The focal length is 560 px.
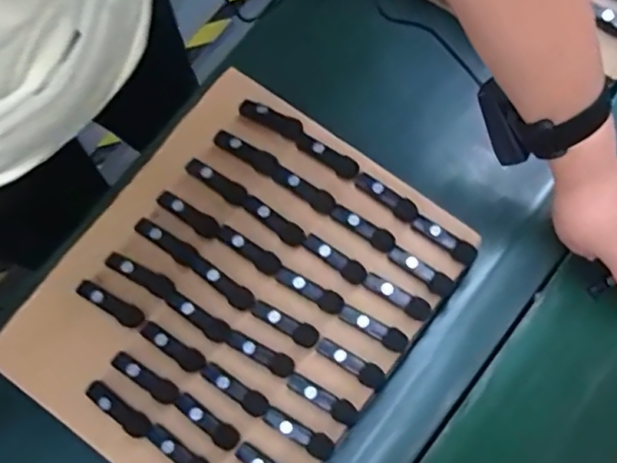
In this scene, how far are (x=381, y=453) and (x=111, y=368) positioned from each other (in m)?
0.259

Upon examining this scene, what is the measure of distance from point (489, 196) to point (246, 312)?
0.280 meters

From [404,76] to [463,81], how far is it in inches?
2.63

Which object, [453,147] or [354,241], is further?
[453,147]

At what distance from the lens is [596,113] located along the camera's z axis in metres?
0.410

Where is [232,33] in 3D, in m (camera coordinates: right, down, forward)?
(-0.175, -0.475, 1.481)

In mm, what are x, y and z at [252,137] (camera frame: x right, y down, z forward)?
(-50, -86, 560)

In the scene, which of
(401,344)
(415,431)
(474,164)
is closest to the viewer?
(401,344)

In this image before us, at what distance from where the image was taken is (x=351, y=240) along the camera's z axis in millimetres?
512

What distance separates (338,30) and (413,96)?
0.108 m

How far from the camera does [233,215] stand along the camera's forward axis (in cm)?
53.9

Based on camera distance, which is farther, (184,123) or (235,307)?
(184,123)

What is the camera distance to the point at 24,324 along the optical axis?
0.529 metres

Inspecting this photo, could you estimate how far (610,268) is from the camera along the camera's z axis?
0.471m

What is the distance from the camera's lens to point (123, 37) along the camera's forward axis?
1.815ft

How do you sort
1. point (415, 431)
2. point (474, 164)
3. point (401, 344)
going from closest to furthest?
point (401, 344), point (415, 431), point (474, 164)

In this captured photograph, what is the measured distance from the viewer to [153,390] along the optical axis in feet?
1.639

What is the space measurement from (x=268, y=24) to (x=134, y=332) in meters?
0.362

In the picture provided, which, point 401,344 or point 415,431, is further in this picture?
point 415,431

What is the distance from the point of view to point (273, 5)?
658 mm

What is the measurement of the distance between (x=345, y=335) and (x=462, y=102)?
282 mm

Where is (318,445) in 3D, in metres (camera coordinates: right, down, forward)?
(0.008, 0.181, 0.464)

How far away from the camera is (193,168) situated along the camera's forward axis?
1.821 ft
